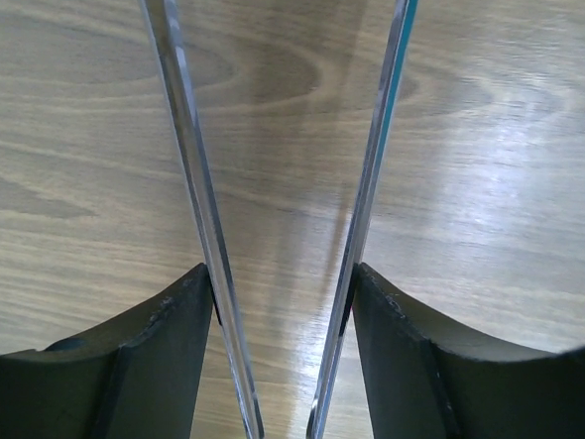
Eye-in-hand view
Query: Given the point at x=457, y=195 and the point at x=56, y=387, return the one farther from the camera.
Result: The point at x=457, y=195 is the farther one.
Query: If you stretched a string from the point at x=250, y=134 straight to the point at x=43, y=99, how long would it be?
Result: Approximately 3.7 inches.
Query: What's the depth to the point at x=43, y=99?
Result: I'd estimate 6.6 inches.
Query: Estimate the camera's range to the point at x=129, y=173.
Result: About 7.1 inches.
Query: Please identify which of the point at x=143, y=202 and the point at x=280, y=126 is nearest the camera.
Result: The point at x=280, y=126 is nearer.
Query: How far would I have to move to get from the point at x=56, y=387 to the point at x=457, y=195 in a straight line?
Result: Approximately 6.1 inches.
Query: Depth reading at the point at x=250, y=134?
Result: Estimated at 6.4 inches.
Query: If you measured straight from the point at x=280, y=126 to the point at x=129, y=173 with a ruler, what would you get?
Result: Looks like 3.0 inches.
